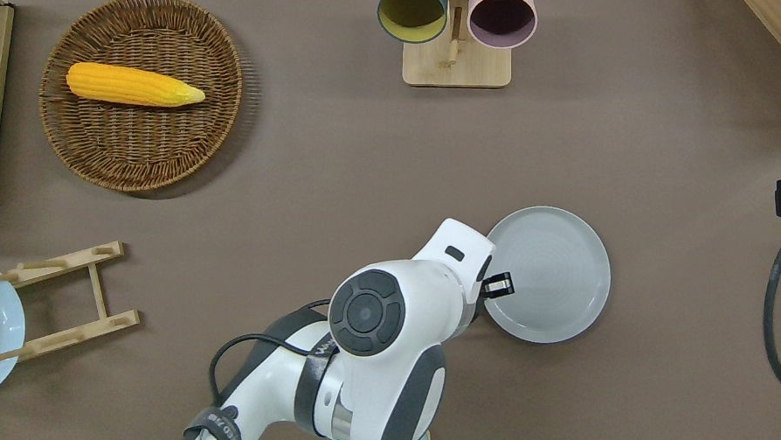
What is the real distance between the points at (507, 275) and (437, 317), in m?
0.212
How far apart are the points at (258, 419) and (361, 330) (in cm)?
13.2
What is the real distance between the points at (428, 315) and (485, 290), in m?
0.196
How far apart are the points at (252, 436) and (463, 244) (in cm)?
26.2
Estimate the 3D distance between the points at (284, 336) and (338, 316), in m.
0.094
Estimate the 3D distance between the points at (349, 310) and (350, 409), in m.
0.090
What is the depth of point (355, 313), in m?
0.510
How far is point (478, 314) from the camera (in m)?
0.702
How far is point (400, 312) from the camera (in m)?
0.504
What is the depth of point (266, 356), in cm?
55.8
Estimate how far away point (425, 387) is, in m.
0.536
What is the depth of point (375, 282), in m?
0.517
